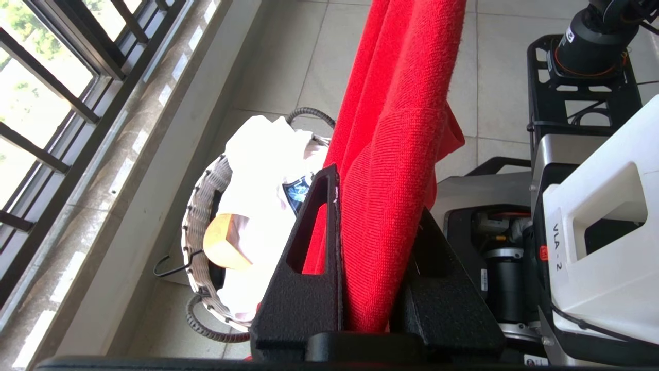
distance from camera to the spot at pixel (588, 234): 43 cm.
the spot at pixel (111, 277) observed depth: 76 cm.
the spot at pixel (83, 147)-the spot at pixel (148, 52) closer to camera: The spot at pixel (83, 147).
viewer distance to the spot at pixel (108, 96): 80 cm.
